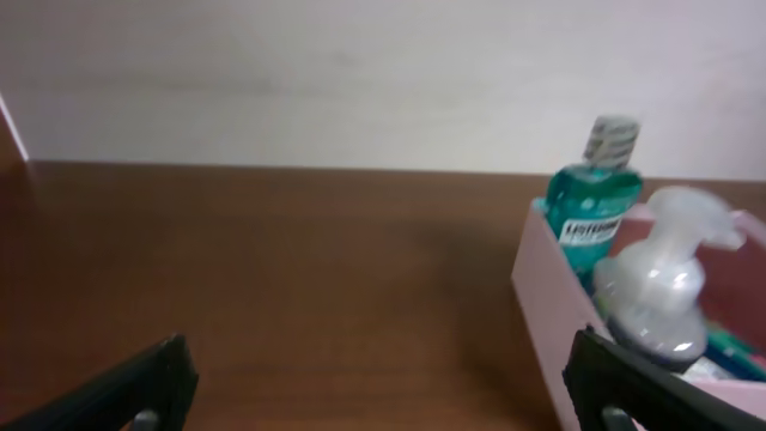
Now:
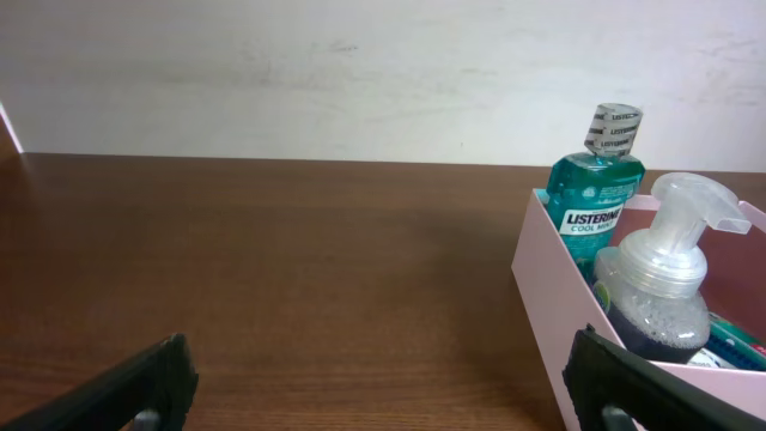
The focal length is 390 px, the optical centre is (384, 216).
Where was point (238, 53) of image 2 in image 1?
[242, 62]
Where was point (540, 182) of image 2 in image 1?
[539, 191]
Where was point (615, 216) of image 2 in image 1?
[615, 225]
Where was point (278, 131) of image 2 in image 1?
[280, 138]
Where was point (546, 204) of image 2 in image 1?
[545, 214]
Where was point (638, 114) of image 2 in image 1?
[636, 126]
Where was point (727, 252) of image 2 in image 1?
[725, 261]
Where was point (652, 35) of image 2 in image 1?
[651, 45]
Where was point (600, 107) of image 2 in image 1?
[598, 118]
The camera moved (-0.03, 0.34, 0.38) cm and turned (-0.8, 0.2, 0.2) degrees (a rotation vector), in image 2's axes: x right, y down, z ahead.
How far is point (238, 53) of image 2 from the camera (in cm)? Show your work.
In image 1: (242, 62)
Lens distortion: small
Without the rotation = (242, 62) rotated by (0.8, -0.2, -0.2) degrees = (239, 56)
Disparity in y = 56 - 53 = 3 px, too small to triangulate
Depth ~ 54.4 cm
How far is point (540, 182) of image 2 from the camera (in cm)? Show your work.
In image 1: (539, 191)
Lens distortion: small
Without the rotation = (539, 191) rotated by (0.8, -0.2, -0.2) degrees = (537, 185)
Disparity in x = 537 - 540 = -3 px, too small to triangulate
Depth ~ 58.8 cm
